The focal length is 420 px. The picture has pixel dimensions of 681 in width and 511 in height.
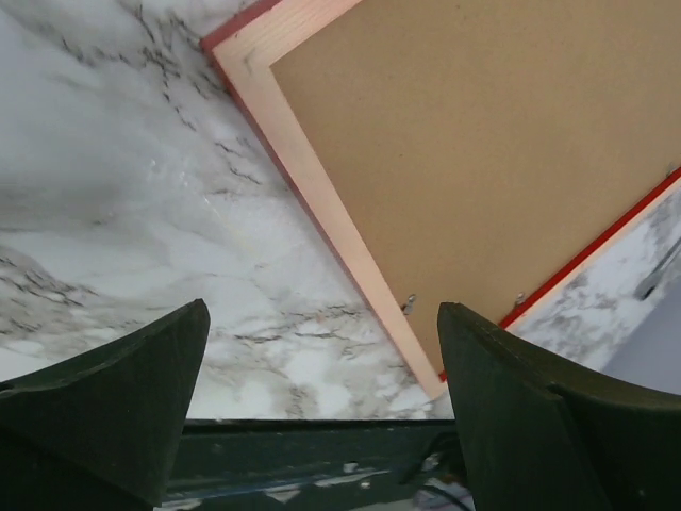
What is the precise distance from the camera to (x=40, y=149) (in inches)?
5.93

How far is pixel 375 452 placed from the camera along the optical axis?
41.8 cm

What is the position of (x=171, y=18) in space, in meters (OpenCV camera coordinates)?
(-0.062, -0.088, 0.150)

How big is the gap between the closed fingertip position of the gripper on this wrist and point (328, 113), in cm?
9.6

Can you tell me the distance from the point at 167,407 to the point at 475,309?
287 millimetres

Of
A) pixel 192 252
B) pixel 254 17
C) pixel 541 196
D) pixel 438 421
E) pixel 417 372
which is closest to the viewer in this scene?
pixel 254 17

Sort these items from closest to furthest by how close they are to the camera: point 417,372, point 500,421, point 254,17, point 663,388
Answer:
point 500,421 → point 254,17 → point 417,372 → point 663,388

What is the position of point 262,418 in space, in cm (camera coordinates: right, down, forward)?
(-5.9, 11.4, 30.0)

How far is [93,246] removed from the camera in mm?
177

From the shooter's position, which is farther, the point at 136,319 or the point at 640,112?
the point at 640,112

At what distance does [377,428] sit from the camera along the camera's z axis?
1.296ft

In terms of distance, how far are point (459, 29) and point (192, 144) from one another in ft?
0.464

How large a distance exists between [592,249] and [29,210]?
43.3 centimetres

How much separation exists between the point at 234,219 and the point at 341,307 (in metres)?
0.103

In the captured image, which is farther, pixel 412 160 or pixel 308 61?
pixel 412 160

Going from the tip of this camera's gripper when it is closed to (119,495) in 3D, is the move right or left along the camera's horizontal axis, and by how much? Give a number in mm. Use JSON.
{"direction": "left", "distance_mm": 42}

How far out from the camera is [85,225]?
0.172m

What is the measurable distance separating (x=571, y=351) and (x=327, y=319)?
446mm

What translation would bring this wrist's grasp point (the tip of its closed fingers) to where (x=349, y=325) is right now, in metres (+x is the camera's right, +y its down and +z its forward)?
(0.011, 0.027, 0.144)

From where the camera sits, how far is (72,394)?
0.245 ft

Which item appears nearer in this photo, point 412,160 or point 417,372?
point 412,160

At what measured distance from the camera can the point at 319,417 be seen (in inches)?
13.19

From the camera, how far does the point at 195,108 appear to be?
0.170 metres

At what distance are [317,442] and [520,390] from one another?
306 millimetres

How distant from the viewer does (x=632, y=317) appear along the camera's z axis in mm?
632

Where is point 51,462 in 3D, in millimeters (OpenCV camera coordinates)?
(-49, 34, 69)

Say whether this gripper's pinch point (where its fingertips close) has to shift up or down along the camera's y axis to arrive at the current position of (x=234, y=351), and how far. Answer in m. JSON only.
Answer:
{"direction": "down", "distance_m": 0.036}
